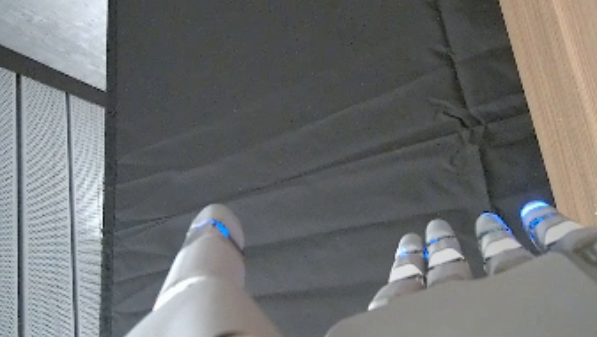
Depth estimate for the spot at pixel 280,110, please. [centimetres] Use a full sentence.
From the lens, the spot at pixel 280,110 is about 75.9 centimetres away.
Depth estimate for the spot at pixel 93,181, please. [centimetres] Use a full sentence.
From the lens, the spot at pixel 93,181 is about 182.3 centimetres away.
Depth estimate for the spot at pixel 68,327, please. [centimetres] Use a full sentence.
From the lens, the spot at pixel 68,327 is about 159.5 centimetres away.
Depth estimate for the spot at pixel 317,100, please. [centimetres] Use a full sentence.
From the lens, the spot at pixel 317,100 is about 72.3 centimetres away.
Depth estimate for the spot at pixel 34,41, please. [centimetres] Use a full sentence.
From the lens, the spot at pixel 34,41 is about 158.7 centimetres away.
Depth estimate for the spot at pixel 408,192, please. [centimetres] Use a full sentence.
From the lens, the spot at pixel 408,192 is about 61.1 centimetres away.
